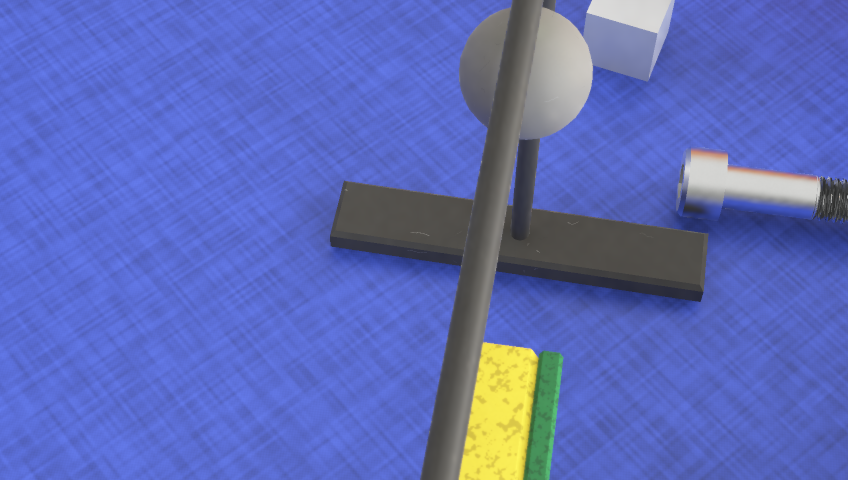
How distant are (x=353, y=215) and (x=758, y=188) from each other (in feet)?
0.571

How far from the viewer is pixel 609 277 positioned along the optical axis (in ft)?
2.062

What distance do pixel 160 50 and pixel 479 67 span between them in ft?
1.039

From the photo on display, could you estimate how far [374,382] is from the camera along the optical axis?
61.1 cm

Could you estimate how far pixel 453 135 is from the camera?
68.3 centimetres

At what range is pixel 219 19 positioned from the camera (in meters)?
0.722

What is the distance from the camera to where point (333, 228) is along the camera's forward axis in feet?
2.102

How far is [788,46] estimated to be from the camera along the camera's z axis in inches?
28.12

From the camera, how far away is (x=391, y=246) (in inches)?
25.11

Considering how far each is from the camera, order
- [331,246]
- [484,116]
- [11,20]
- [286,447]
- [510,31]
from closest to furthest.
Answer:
[510,31] < [484,116] < [286,447] < [331,246] < [11,20]

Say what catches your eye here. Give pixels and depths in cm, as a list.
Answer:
- block [627, 34]: 68.1 cm

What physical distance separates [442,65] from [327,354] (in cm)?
16.4

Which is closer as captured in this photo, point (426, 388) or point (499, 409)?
point (499, 409)

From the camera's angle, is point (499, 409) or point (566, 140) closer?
point (499, 409)

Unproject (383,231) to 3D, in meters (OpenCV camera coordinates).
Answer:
(-0.017, -0.004, 0.639)

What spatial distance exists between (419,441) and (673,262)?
0.133 meters

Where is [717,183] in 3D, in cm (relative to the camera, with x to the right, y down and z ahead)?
(12.5, -2.4, 63.4)

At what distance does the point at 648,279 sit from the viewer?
2.056ft
